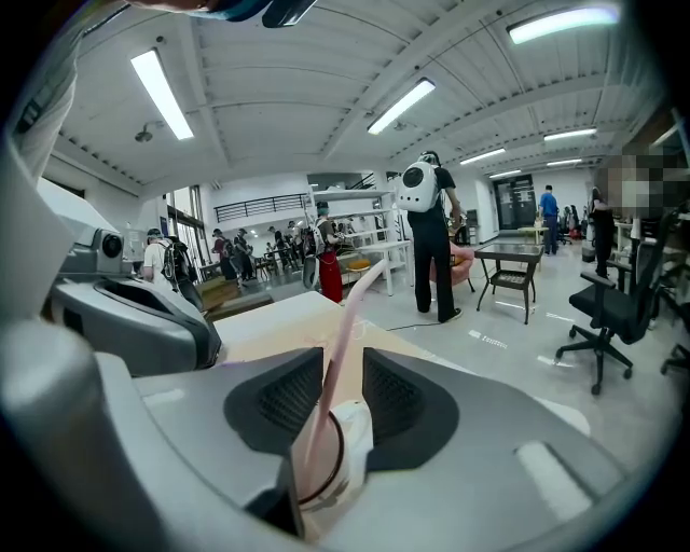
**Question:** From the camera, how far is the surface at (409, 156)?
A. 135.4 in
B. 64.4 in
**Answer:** A

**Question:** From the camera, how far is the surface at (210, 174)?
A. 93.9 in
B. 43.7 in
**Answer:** A

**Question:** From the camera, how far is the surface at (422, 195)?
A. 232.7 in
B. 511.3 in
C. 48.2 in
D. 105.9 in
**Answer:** C

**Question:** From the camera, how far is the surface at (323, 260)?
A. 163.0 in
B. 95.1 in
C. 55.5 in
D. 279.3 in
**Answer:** B

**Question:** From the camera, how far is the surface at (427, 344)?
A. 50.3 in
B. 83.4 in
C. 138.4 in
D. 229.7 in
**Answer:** A

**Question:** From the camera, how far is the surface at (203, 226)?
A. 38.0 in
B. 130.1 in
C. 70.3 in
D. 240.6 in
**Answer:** D

